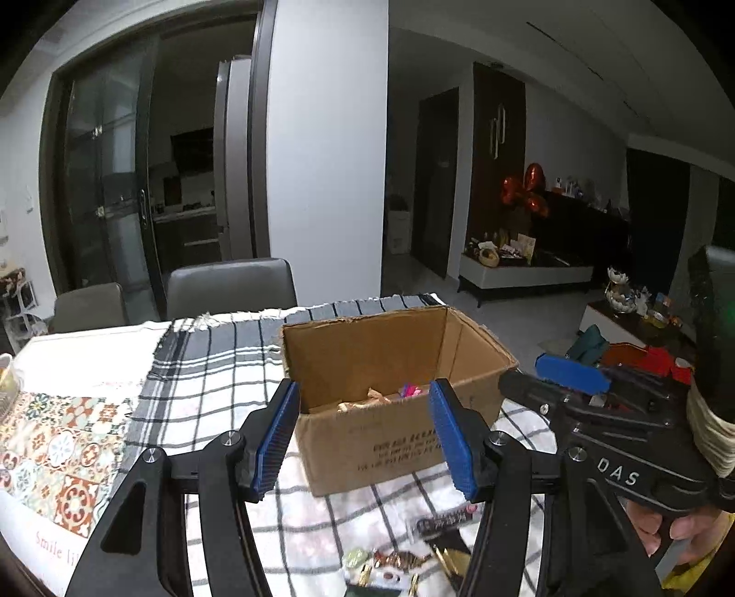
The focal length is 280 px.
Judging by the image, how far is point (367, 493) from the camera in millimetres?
280

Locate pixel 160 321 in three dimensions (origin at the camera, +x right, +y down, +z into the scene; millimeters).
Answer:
(-1267, 59, 1421)

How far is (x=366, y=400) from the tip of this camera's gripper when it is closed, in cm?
29.6

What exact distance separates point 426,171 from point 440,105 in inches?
33.50

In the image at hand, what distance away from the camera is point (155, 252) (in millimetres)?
1241

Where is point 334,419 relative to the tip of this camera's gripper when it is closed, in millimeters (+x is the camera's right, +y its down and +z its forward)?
(-23, 49, 78)

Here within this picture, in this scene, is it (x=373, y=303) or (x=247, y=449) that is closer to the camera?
(x=247, y=449)

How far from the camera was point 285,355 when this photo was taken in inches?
10.75

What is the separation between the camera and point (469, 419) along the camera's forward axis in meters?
0.088

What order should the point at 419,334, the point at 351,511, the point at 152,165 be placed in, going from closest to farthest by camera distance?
the point at 351,511 → the point at 419,334 → the point at 152,165

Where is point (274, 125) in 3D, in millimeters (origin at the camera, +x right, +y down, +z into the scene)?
(-419, -876, 1068)

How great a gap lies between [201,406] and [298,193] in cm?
113.8

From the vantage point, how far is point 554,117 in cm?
203.3

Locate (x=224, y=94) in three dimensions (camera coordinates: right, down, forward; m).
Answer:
(-0.778, -1.216, 1.079)

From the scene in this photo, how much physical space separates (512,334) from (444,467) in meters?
1.963

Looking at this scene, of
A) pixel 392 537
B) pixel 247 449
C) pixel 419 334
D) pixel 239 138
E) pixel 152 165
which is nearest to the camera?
pixel 247 449

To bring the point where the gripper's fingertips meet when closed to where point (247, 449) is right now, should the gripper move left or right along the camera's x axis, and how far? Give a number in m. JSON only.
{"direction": "left", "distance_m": 0.035}

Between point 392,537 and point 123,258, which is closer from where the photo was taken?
point 392,537

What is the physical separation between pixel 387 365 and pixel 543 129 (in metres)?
3.229

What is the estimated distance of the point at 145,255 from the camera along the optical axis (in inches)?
48.05

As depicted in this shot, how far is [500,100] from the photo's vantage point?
1.862 metres

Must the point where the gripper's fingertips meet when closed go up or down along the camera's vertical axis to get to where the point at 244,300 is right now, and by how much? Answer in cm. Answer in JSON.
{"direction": "up", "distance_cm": 6.6}

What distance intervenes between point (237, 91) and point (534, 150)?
2729mm

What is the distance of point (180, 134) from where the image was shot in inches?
93.57

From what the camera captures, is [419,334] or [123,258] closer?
[419,334]

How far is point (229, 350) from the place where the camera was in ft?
1.728

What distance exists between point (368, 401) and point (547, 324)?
233.2 centimetres
